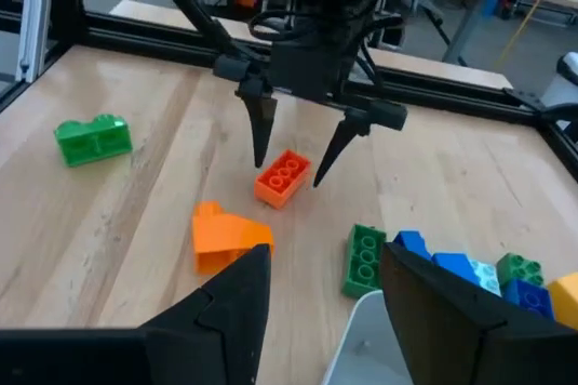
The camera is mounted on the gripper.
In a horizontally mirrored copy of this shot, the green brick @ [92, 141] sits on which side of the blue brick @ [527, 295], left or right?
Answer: right
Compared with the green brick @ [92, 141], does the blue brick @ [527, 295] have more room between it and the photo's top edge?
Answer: yes
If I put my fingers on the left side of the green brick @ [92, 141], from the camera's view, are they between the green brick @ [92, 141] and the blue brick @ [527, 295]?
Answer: no
